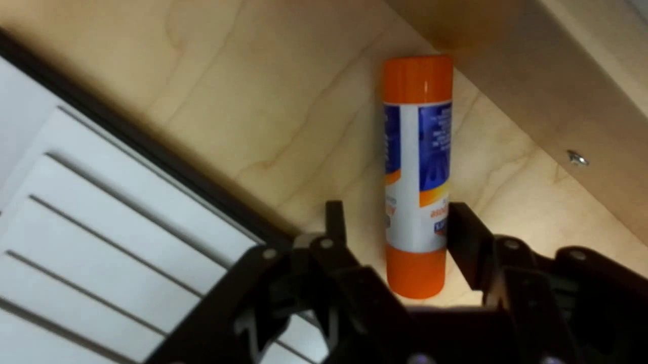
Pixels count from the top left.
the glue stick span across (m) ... 0.026
